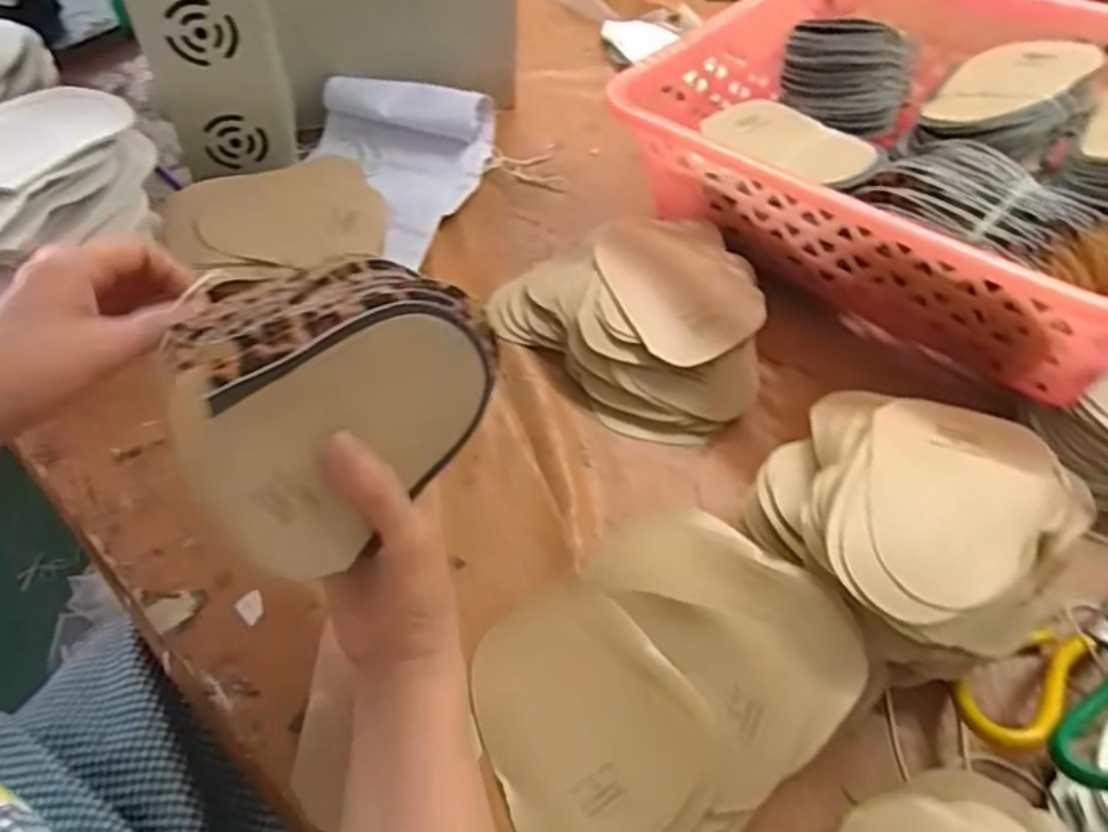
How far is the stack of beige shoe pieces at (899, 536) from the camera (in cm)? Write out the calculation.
Edge pixels: (810, 410), (1036, 625)
Physical span ≈ 18.1 cm
Span in the image = √((1036 - 810)² + (625 - 410)²) = 312 px
Focal length ≈ 800 px
Depth = focal length × physical span / span in the image = 800 × 18.1 / 312 = 46.4 cm
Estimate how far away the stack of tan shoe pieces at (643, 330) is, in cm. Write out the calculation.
Edge pixels: (486, 313), (767, 313)
Physical span ≈ 20.9 cm
Span in the image = 767 - 486 = 281 px
Depth = focal length × physical span / span in the image = 800 × 20.9 / 281 = 59.5 cm
